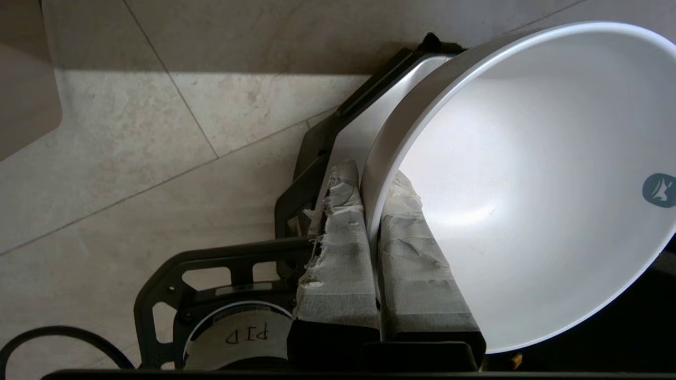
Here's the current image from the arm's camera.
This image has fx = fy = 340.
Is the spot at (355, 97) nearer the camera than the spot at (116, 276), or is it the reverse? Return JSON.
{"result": "spot at (355, 97)"}
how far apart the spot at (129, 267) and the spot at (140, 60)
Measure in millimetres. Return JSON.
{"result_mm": 426}
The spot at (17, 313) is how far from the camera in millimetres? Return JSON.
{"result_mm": 706}
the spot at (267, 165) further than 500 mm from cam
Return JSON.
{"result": true}
